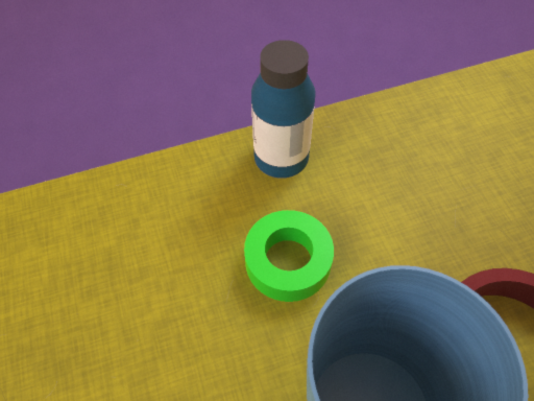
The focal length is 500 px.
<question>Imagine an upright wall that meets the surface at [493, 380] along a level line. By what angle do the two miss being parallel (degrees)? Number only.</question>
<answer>3</answer>
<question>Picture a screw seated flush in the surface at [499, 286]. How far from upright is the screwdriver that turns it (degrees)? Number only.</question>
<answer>89</answer>
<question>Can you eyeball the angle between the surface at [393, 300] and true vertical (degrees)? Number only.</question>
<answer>3</answer>
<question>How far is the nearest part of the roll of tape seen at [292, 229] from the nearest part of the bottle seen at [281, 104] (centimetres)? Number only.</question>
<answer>4</answer>
